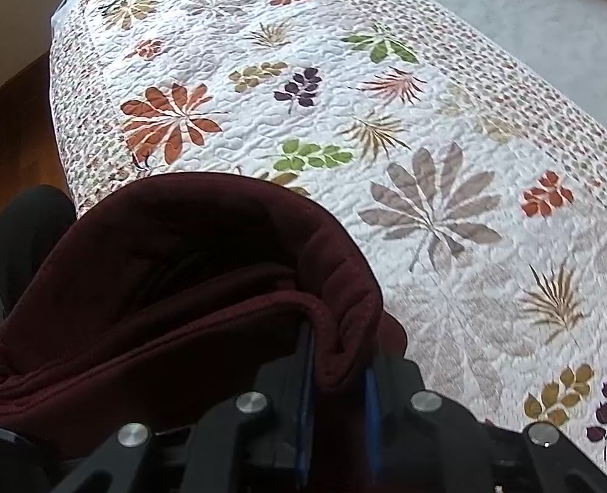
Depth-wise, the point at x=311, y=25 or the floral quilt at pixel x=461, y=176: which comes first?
the floral quilt at pixel x=461, y=176
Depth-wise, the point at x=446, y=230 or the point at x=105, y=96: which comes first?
the point at x=446, y=230
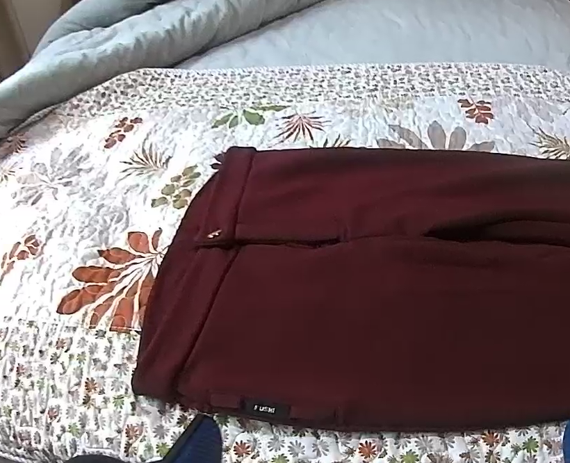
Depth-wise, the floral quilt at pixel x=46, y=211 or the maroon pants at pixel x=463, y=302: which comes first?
the maroon pants
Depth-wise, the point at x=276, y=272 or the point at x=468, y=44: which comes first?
the point at x=276, y=272
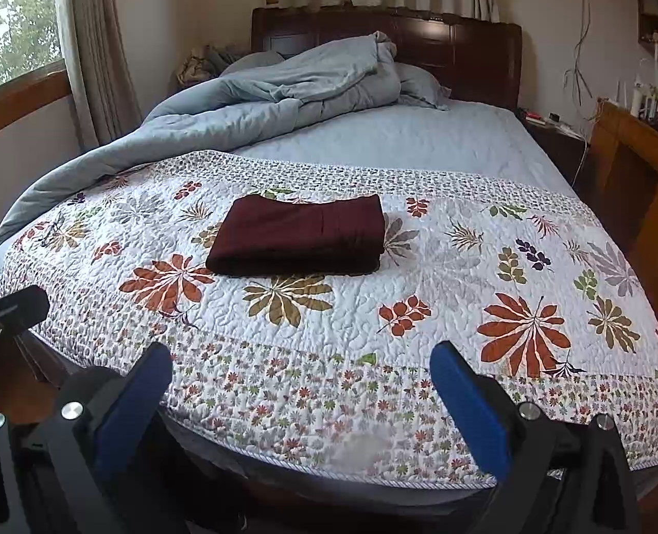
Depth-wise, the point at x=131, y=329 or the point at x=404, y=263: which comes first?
the point at x=131, y=329
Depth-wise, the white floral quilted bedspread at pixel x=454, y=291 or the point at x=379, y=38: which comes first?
the white floral quilted bedspread at pixel x=454, y=291
